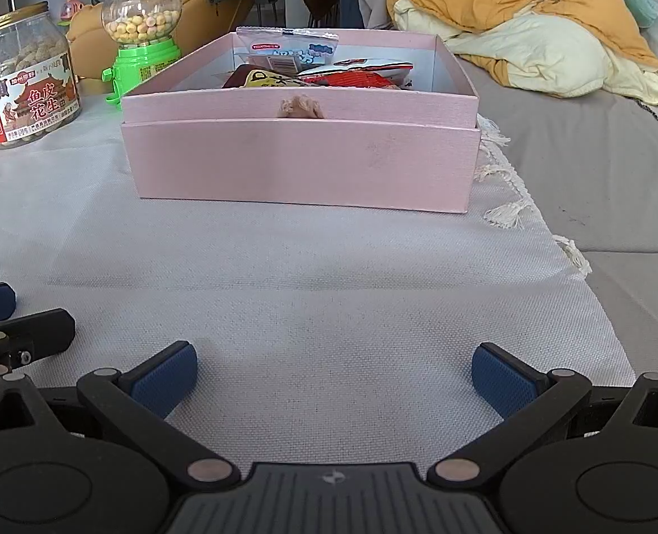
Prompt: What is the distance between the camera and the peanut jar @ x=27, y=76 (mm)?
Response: The camera is 308 millimetres from the peanut jar @ x=27, y=76.

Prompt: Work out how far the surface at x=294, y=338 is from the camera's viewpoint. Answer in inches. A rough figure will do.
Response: 6 inches, roughly.

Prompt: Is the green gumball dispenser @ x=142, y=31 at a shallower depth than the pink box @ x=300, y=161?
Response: no

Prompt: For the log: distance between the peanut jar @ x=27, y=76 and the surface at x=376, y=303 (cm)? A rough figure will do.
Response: I'd say 40 centimetres.

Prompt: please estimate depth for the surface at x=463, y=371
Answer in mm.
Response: Roughly 150 millimetres.

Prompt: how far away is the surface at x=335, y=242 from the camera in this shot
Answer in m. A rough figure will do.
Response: I'd estimate 0.21 metres.

